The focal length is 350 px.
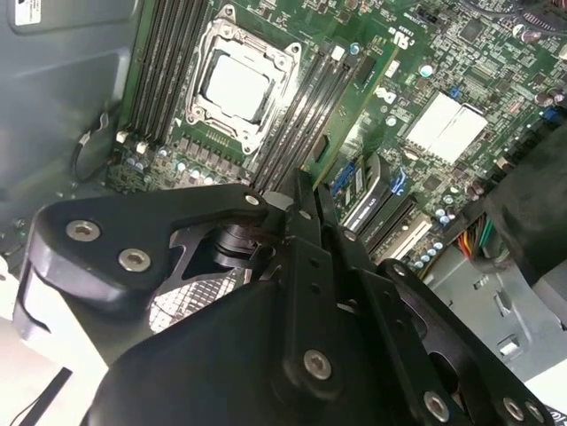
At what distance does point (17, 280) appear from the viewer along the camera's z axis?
23.6cm

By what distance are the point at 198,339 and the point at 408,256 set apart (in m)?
0.309

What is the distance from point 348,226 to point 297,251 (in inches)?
6.55

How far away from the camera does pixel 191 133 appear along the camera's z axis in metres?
0.318

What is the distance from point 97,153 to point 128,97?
59 mm

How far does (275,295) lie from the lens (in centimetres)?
8.7

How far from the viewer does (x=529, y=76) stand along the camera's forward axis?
0.246m

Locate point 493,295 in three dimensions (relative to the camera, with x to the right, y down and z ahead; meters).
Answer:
(0.156, 0.062, 0.256)

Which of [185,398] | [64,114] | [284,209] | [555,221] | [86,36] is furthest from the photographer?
[64,114]

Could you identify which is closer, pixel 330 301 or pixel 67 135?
pixel 330 301

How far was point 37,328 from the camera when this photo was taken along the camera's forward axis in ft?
0.255

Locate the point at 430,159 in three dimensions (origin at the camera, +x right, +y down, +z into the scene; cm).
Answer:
(12.3, -4.2, 29.1)

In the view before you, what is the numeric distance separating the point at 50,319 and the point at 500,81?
0.296 metres

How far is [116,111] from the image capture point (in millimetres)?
317

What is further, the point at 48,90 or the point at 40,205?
the point at 40,205

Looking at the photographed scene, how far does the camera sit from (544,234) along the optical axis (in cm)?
20.7

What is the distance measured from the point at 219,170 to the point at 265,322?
268 millimetres

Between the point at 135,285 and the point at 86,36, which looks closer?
the point at 135,285

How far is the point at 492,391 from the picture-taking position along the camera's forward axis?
3.29 inches

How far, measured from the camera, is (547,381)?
0.198 meters

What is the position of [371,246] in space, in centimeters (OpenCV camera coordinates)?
(8.7, 3.5, 34.2)

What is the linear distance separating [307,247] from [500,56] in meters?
0.235

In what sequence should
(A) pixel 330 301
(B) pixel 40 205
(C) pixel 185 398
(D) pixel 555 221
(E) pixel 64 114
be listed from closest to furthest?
(C) pixel 185 398, (A) pixel 330 301, (D) pixel 555 221, (E) pixel 64 114, (B) pixel 40 205
